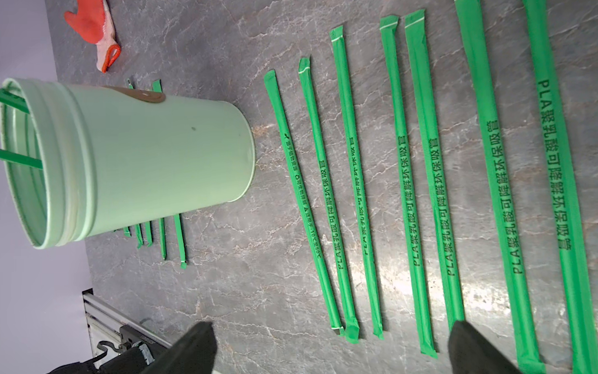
(1) Between point (x=328, y=52) and point (x=34, y=98), what's closest to the camera?
Solution: point (x=34, y=98)
(2) What's the z-distance of point (x=134, y=367) from the camera? [centimeters]
Solution: 48.8 cm
(3) Along the viewing direction, how far away is point (x=48, y=287)? [centimeters]
Solution: 66.8 cm
(4) Please compare point (x=258, y=20) and point (x=418, y=258) and say which is nearer to the camera.
Solution: point (x=418, y=258)
(5) Need depth of point (x=554, y=272) from the camera. [centimeters]
Solution: 14.8 cm
(6) Taking depth into account, what's the distance between point (x=328, y=52) and point (x=134, y=367)? [centimeters]
Solution: 54.7 cm
